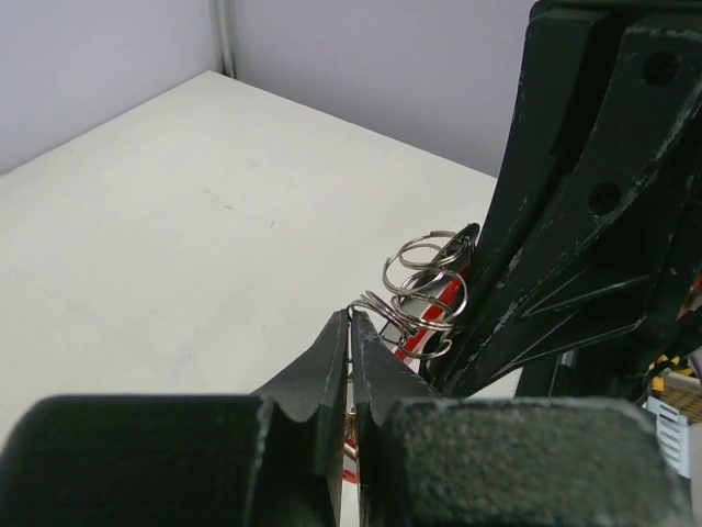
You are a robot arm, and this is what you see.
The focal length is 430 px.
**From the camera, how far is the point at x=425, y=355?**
The picture puts the point at x=425, y=355 at a depth of 6.1 inches.

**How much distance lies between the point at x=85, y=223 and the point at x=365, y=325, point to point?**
Straight-line distance, the point at x=85, y=223 to the point at x=365, y=325: 20.3 inches.

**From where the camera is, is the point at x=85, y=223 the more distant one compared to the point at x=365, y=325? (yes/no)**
yes

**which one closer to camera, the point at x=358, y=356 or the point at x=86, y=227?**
Looking at the point at x=358, y=356 and the point at x=86, y=227, what sits nearer the lens is the point at x=358, y=356.

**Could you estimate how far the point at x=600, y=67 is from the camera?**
The point at x=600, y=67 lies at roughly 4.8 inches from the camera.

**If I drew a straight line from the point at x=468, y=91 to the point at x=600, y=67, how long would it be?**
From the point at x=468, y=91 to the point at x=600, y=67 it is 23.5 inches.

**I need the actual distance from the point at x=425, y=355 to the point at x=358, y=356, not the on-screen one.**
Taking depth into account, the point at x=425, y=355 and the point at x=358, y=356 are 2.4 inches apart.

